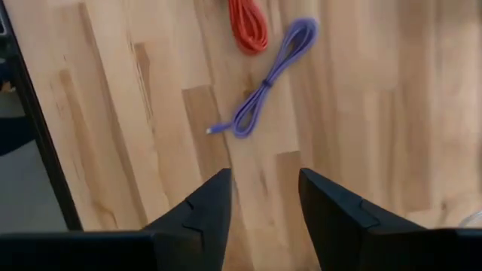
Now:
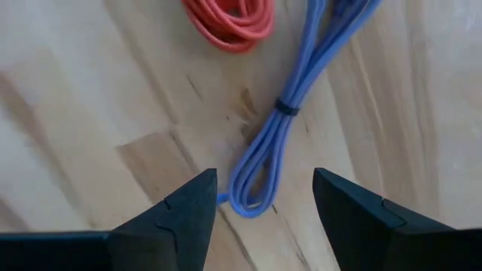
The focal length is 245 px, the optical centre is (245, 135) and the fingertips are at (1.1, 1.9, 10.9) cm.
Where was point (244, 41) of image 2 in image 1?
[254, 50]
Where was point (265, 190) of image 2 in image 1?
[248, 124]
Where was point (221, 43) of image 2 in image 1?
[245, 48]
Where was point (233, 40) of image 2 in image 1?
[250, 48]
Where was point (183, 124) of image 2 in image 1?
[217, 85]
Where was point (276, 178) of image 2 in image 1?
[255, 118]
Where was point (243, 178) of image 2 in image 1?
[239, 116]
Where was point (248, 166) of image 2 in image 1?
[243, 110]
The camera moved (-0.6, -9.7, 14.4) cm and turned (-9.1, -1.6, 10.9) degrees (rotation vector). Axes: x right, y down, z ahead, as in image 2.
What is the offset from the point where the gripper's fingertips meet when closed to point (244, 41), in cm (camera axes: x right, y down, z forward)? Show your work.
Same point in image 1: (254, 50)
Lens distortion: small
With the camera's turn undone = (254, 50) rotated by (9.1, 1.6, -10.9) degrees = (240, 3)
Disparity in y = 3 - 41 = -38 px
Pixels from centre = 3 - 135 = -132 px
Depth = (focal length * move down - pixels from centre * move ahead) / disparity = (245 * (-9.7) - (-132) * 14.4) / (-38) = (-2376.5 - (-1900.8)) / (-38) = -475.7 / (-38) = 12.5 cm
Right of the camera = (x - centre x) * depth / focal length = (244 - 245) * 12.5 / 245 = -0.1 cm
Down from the camera = (y - centre y) * depth / focal length = (41 - 135) * 12.5 / 245 = -4.8 cm
From the fingertips = (right, down, depth) - fingertips = (-0.1, -4.8, 12.5) - (1.1, 1.9, 10.9) = (-1.2, -6.7, 1.6) cm
Would the fingertips close on that exact spot? no
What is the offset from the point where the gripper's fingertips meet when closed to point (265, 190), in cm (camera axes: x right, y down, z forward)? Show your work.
Same point in image 1: (248, 124)
Lens distortion: small
With the camera's turn undone = (248, 124) rotated by (9.1, 1.6, -10.9) degrees = (249, 84)
Disparity in y = 84 - 190 = -106 px
Pixels from centre = 84 - 135 = -51 px
Depth = (focal length * move down - pixels from centre * move ahead) / disparity = (245 * (-9.7) - (-51) * 14.4) / (-106) = (-2376.5 - (-734.4)) / (-106) = -1642.1 / (-106) = 15.5 cm
Right of the camera = (x - centre x) * depth / focal length = (265 - 245) * 15.5 / 245 = 1.3 cm
Down from the camera = (y - centre y) * depth / focal length = (190 - 135) * 15.5 / 245 = 3.5 cm
From the fingertips = (right, down, depth) - fingertips = (1.3, 3.5, 15.5) - (1.1, 1.9, 10.9) = (0.2, 1.6, 4.6) cm
Would the fingertips close on that exact spot? no
